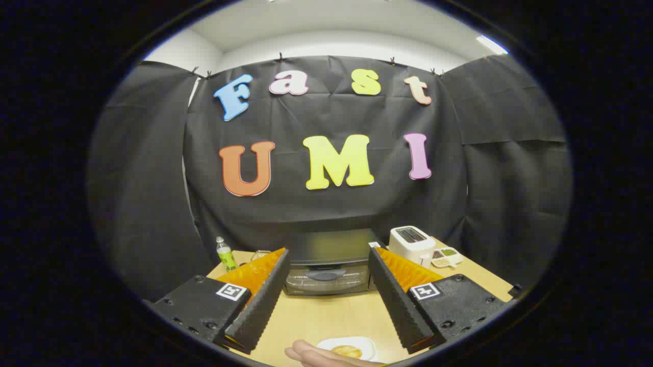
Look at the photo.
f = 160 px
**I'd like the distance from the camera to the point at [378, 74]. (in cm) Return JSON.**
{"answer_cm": 76.5}

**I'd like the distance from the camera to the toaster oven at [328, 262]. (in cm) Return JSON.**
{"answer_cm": 37.1}

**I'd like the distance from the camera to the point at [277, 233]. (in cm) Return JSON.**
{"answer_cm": 72.0}

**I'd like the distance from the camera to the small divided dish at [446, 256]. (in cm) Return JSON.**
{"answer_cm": 48.6}

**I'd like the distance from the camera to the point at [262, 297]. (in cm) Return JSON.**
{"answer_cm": 6.6}

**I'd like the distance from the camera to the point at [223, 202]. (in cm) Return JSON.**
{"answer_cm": 68.3}

